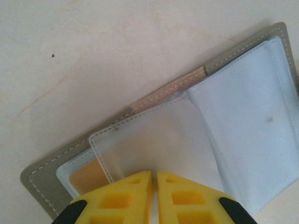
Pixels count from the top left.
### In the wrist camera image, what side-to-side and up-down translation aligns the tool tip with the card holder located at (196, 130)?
right 2.4 centimeters, then up 1.9 centimeters

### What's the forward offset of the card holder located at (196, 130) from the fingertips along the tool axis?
1.7 centimeters

